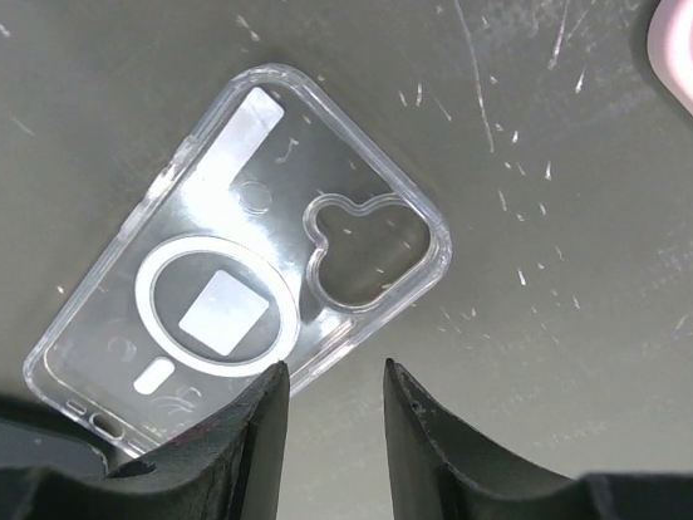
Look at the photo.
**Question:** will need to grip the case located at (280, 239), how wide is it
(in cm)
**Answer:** About 8.1cm, judging by the image.

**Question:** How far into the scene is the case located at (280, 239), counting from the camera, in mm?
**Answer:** The case located at (280, 239) sits about 150mm away.

